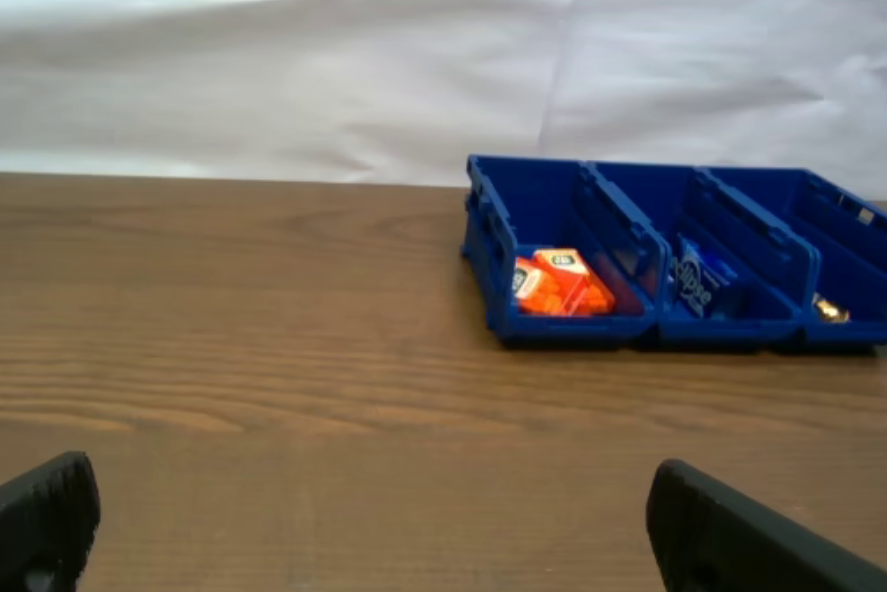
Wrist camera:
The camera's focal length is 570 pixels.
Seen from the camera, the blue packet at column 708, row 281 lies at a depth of 40.1 cm.
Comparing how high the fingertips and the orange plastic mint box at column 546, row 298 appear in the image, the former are lower.
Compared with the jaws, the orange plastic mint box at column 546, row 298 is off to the right.
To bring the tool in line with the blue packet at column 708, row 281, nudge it right.
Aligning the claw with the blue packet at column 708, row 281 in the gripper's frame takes 22.7 cm right and 10.5 cm down.
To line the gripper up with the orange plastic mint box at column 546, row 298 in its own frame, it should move 10.7 cm right and 10.7 cm down.
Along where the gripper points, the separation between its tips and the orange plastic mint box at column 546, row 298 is 27.4 cm.
